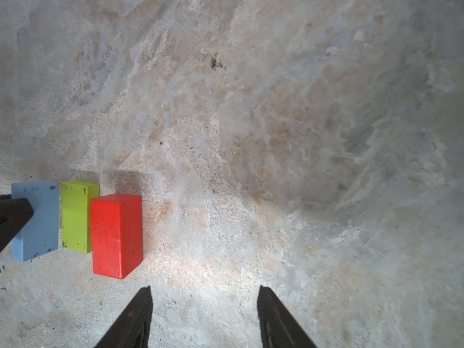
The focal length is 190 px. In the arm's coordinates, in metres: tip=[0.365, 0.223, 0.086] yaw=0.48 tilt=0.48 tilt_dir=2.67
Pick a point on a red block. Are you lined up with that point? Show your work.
Red block: pixel (117, 234)
Spot straight below the gripper: (226, 246)
Error right in the picture ~ -0.080 m
Error up in the picture ~ 0.012 m
Picture right, in the arm's axes = (cos(yaw), sin(yaw)) = (cos(0.48), sin(0.48)) = (0.887, 0.462)
Picture up, in the arm's axes = (-sin(yaw), cos(yaw)) = (-0.462, 0.887)
Move = error right * picture right + error up * picture up = -0.080 * (0.887, 0.462) + 0.012 * (-0.462, 0.887) = (-0.077, -0.026) m
Target = tip + move = (0.365, 0.223) + (-0.077, -0.026) = (0.288, 0.197) m
Distance to move = sqrt((-0.077)**2 + (-0.026)**2) = 0.081 m
Lined up (within 0.02 m)? 0.081 >= 0.02, so no
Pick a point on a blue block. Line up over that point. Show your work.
Blue block: pixel (36, 223)
Spot straight below the gripper: (226, 246)
Error right in the picture ~ -0.160 m
Error up in the picture ~ 0.017 m
Picture right, in the arm's axes = (cos(yaw), sin(yaw)) = (cos(0.48), sin(0.48)) = (0.887, 0.462)
Picture up, in the arm's axes = (-sin(yaw), cos(yaw)) = (-0.462, 0.887)
Move = error right * picture right + error up * picture up = -0.160 * (0.887, 0.462) + 0.017 * (-0.462, 0.887) = (-0.150, -0.059) m
Target = tip + move = (0.365, 0.223) + (-0.150, -0.059) = (0.215, 0.164) m
Distance to move = sqrt((-0.150)**2 + (-0.059)**2) = 0.161 m
Lined up before the move (within 0.02 m)? 0.161 >= 0.02, so no
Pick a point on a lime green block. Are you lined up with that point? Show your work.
Lime green block: pixel (76, 217)
Spot straight below the gripper: (226, 246)
Error right in the picture ~ -0.135 m
Error up in the picture ~ 0.020 m
Picture right, in the arm's axes = (cos(yaw), sin(yaw)) = (cos(0.48), sin(0.48)) = (0.887, 0.462)
Picture up, in the arm's axes = (-sin(yaw), cos(yaw)) = (-0.462, 0.887)
Move = error right * picture right + error up * picture up = -0.135 * (0.887, 0.462) + 0.020 * (-0.462, 0.887) = (-0.129, -0.045) m
Target = tip + move = (0.365, 0.223) + (-0.129, -0.045) = (0.236, 0.178) m
Distance to move = sqrt((-0.129)**2 + (-0.045)**2) = 0.137 m
Lined up (within 0.02 m)? 0.137 >= 0.02, so no
